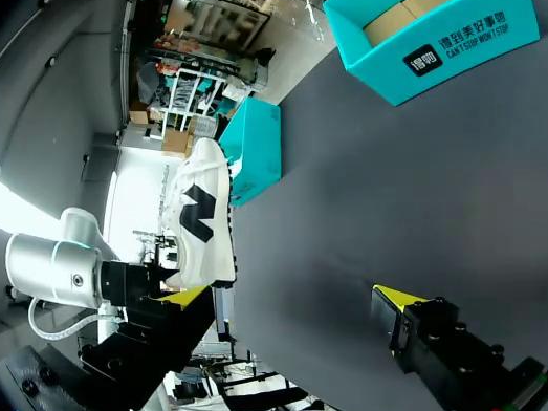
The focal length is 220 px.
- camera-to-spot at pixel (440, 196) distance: 26.5 cm
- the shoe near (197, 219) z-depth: 34.8 cm
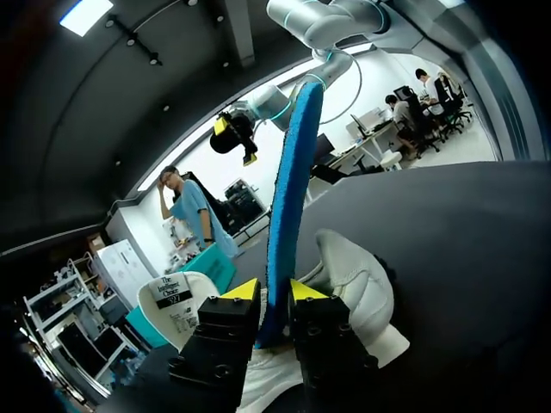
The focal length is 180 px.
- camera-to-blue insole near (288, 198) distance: 9.1 cm
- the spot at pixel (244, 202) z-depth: 277.9 cm
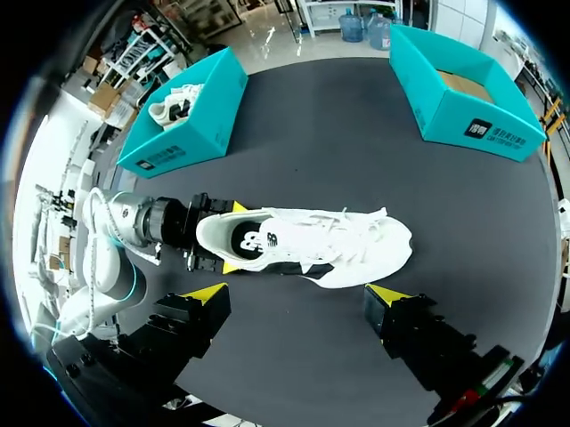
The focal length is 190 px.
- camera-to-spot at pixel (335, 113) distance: 34.1 cm
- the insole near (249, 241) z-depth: 28.1 cm
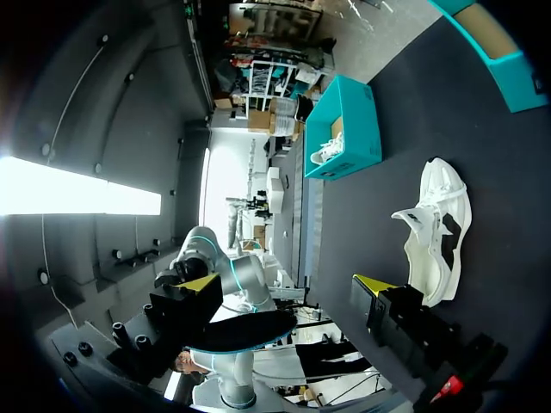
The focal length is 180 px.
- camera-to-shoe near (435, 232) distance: 21.8 cm
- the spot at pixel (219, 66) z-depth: 219.4 cm
